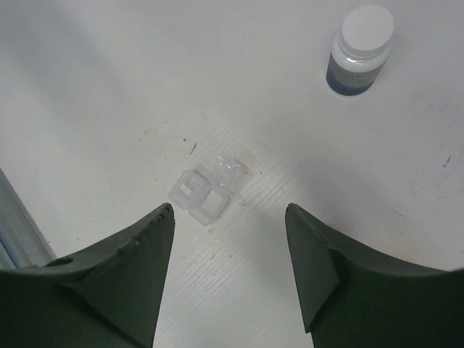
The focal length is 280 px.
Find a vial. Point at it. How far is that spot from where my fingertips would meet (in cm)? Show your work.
Where the fingertips would meet: at (230, 209), depth: about 14.9 cm
Vial: at (361, 45), depth: about 22.0 cm
Forward = object depth - fingertip depth = 22.0 - 14.9 = 7.1 cm
Right of the fingertips: about 10.2 cm
Down from the fingertips: about -12.0 cm
Straight-line distance = sqrt(forward^2 + right^2 + down^2) = sqrt(7.1^2 + 10.2^2 + (-12.0)^2) = 17.3 cm
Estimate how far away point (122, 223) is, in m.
0.351
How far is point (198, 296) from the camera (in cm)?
31.9
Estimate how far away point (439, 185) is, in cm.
27.3
